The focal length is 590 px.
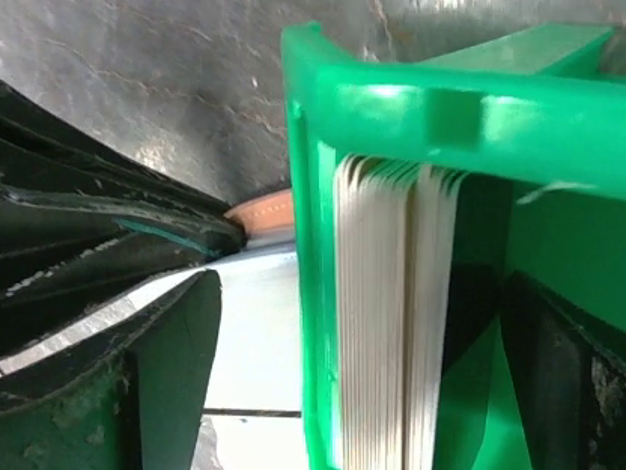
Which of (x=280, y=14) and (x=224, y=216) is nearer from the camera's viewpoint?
(x=280, y=14)

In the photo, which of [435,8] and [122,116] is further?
[122,116]

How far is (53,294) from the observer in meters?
0.17

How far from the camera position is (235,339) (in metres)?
0.20

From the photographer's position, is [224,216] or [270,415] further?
[270,415]

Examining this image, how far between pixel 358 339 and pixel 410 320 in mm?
11

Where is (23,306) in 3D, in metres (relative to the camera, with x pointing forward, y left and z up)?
(0.165, 0.077, -0.019)

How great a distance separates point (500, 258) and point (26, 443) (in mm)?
106

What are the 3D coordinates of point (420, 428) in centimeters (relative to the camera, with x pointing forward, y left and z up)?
(11.3, -2.1, -3.7)

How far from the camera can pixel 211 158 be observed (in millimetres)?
195

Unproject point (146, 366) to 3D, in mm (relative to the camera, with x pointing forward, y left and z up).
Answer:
(103, 28, -22)

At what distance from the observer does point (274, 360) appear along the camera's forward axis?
0.20m

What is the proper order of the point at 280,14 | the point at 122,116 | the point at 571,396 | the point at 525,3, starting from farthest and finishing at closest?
the point at 122,116 → the point at 280,14 → the point at 525,3 → the point at 571,396

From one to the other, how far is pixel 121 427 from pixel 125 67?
0.465 ft

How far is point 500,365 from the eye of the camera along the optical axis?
15.6cm

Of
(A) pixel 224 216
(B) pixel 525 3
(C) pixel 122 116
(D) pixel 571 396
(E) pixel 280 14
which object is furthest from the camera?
(C) pixel 122 116

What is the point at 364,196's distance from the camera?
9.2 centimetres

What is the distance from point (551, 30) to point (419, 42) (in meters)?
0.03

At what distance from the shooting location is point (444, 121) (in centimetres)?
7.3

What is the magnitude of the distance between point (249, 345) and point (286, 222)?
4.6 centimetres

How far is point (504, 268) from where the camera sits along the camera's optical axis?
145 mm

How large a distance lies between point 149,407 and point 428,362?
5.0 centimetres

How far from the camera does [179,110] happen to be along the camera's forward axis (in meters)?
0.20
